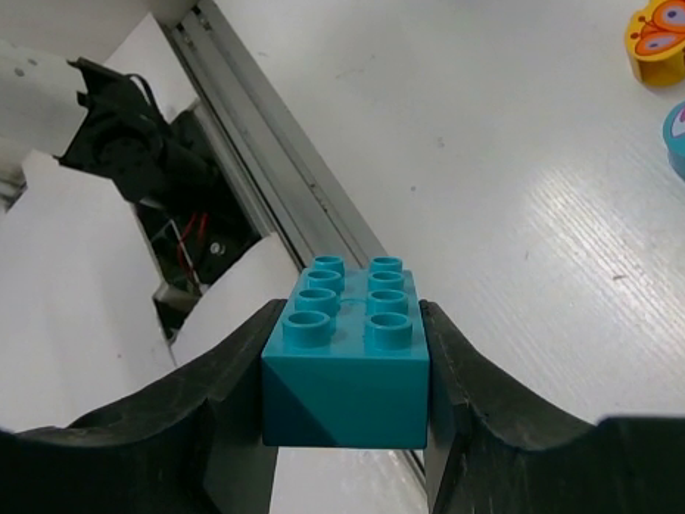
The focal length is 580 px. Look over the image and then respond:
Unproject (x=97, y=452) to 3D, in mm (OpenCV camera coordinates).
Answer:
(-20, 16, 50)

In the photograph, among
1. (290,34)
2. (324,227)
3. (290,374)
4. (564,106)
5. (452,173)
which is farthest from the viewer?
(290,34)

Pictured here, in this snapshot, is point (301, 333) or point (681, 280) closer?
point (301, 333)

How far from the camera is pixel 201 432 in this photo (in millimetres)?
77

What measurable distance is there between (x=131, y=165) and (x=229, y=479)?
42.6cm

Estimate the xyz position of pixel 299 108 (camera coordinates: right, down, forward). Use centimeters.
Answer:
(-3.9, -13.5, 52.6)

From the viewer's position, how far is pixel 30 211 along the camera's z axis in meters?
0.74

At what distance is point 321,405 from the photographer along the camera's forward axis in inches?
4.29

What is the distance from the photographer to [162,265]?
567 mm

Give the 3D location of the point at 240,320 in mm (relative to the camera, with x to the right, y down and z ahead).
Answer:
(-82, 51, 479)

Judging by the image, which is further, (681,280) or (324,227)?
(324,227)

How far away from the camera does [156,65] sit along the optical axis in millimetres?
666

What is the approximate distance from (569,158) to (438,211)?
0.317 ft

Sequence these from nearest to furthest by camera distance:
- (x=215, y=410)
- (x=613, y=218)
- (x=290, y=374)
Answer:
(x=215, y=410) < (x=290, y=374) < (x=613, y=218)

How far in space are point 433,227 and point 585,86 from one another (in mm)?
140

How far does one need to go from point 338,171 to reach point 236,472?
39.9 centimetres

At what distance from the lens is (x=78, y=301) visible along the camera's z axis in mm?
627

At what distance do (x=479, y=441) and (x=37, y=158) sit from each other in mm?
835

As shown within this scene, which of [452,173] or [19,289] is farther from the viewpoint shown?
[19,289]

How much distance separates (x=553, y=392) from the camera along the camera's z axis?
334mm

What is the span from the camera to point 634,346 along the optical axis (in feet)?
1.04

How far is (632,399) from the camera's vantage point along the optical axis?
1.014ft

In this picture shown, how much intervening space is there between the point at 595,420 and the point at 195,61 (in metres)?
0.55
